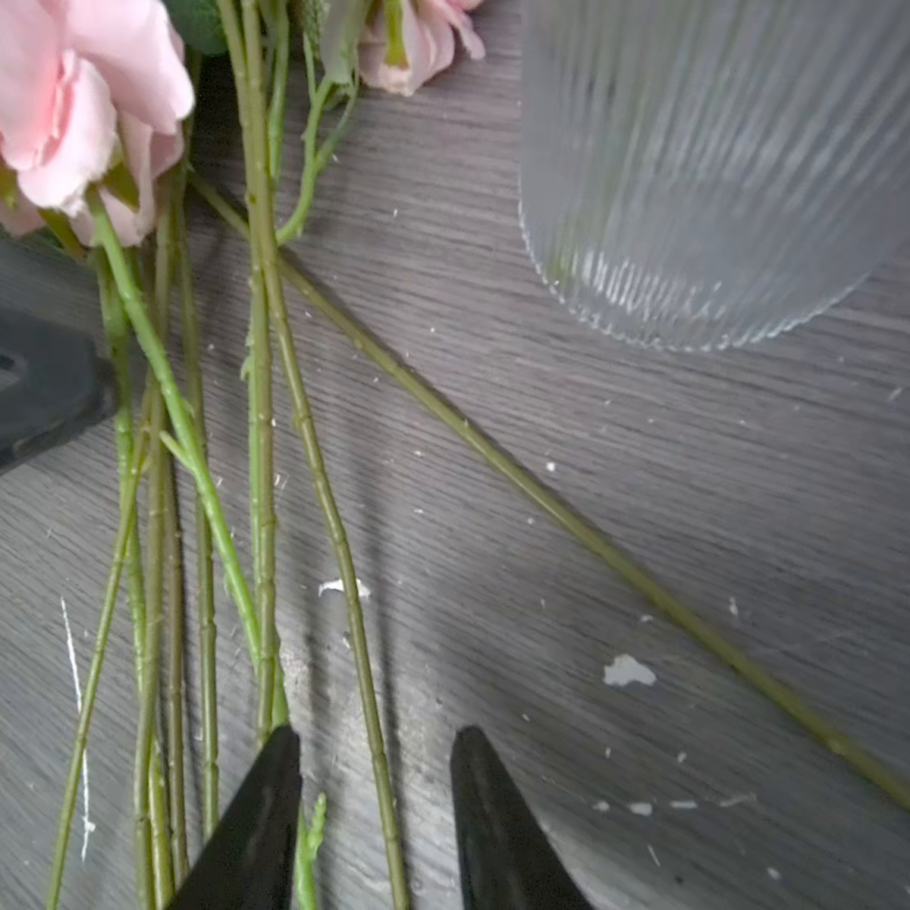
Say whether the arm needs to shift left or right to align with the stem at [884, 779]. Tell me briefly.
=> Right, that's it.
Moving forward 200 mm along where it's aimed, does the hand stay short of the pink bloom at [29, 89]? (Y/N)
=> N.
wrist view, fingers at the pink bloom at [29, 89], up or down? Tell me briefly.
=> I'd say up.
What depth does the camera see the stem at [884, 779] at? Use mm. Tell me briefly.
=> The camera is 105 mm from the stem at [884, 779].
Does the pink bloom at [29, 89] lie left or right of the jaws? Tell me briefly.
=> I'd say left.
Does the robot need to move its hand up or down, as its camera sees things, to point at the stem at [884, 779]? Tell me briefly.
=> Go down.
